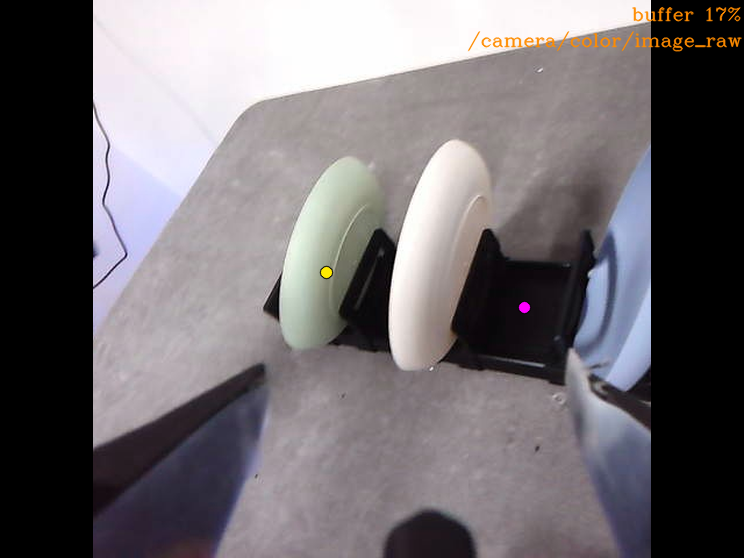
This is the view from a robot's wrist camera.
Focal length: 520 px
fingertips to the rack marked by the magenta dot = 14.7 in
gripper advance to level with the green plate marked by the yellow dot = 12.4 in
